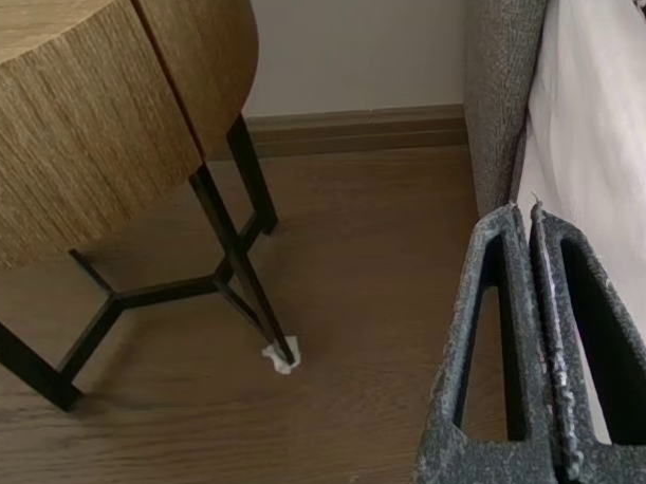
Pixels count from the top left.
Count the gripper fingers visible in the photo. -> Two
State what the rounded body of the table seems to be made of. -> Wood
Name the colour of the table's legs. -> Black
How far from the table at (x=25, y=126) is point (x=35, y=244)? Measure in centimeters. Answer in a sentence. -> My estimate is 9.9cm.
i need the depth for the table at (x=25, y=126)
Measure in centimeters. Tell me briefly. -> Estimated at 42.5cm.
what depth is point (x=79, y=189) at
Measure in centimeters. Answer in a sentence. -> That's 48.0cm.
